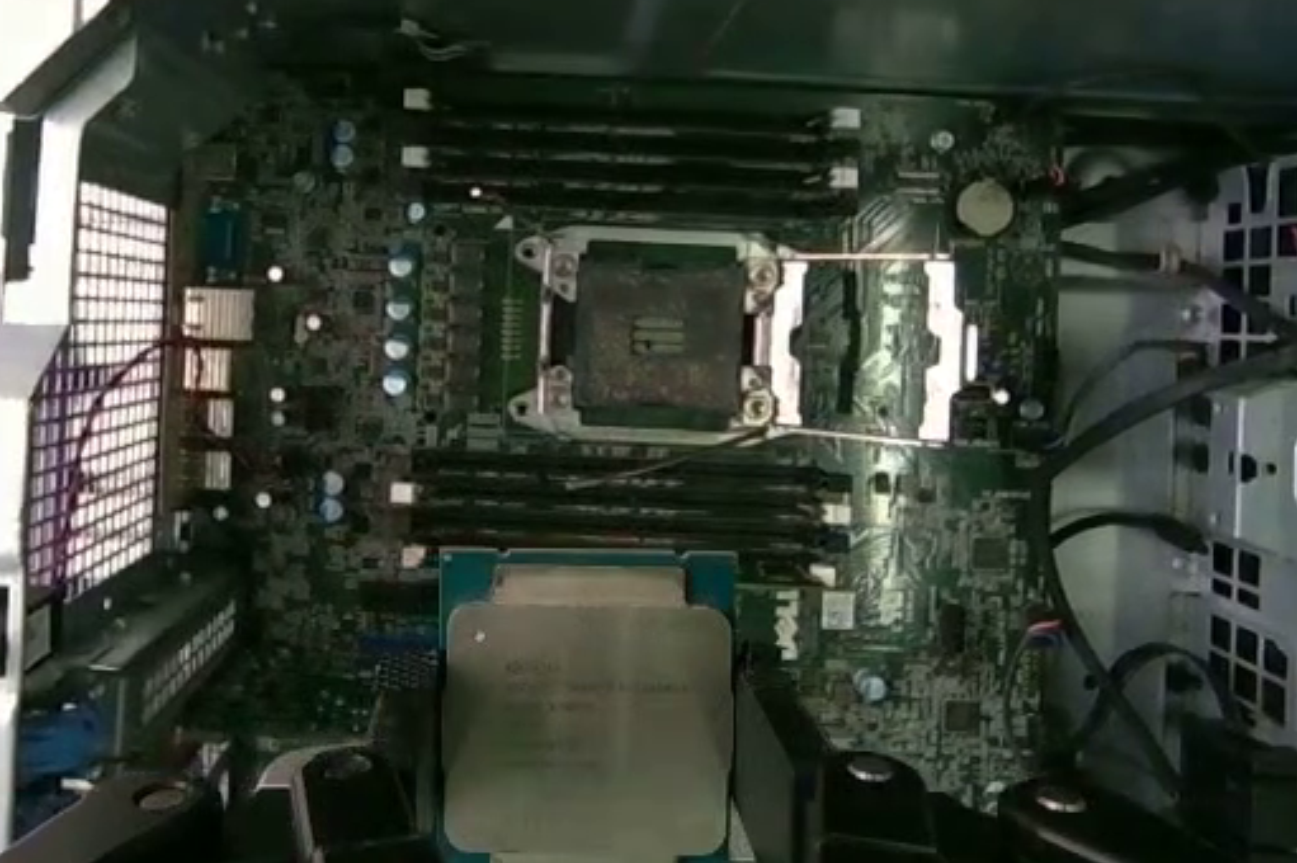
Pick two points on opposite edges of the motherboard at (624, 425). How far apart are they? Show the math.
Real size ≈ 29.7 cm
Opposite edges: (188, 393), (1031, 455)
Size in the image = √((1031 - 188)² + (455 - 393)²) = 845 px
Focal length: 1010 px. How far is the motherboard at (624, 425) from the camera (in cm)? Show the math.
Distance from the camera = focal length · real size / size in the image = 1010 · 29.7 / 845 = 35.5 cm
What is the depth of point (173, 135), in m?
0.286
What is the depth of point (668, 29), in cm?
29.0
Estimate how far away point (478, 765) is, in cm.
15.0
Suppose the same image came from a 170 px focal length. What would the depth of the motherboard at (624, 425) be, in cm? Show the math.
Distance from the camera = focal length · real size / size in the image = 170 · 29.7 / 845 = 6.0 cm
